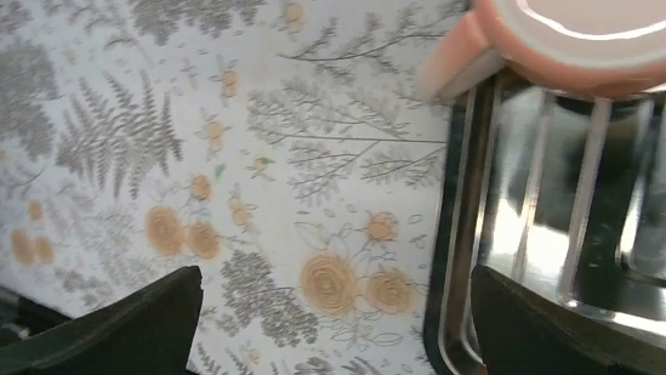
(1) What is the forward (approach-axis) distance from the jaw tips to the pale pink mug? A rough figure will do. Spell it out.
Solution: four centimetres
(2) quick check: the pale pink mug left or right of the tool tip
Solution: right
